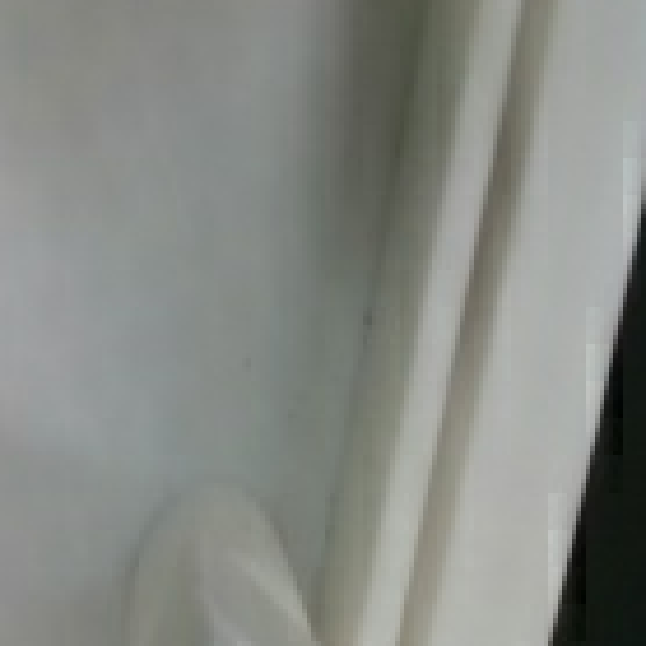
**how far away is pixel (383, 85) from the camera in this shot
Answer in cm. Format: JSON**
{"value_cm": 14.0}

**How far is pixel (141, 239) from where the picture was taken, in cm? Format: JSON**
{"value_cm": 13.3}

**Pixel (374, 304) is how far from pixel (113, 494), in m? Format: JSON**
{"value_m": 0.054}

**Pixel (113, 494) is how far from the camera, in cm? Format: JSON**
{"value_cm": 13.5}

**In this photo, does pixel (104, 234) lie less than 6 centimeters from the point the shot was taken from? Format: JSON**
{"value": false}

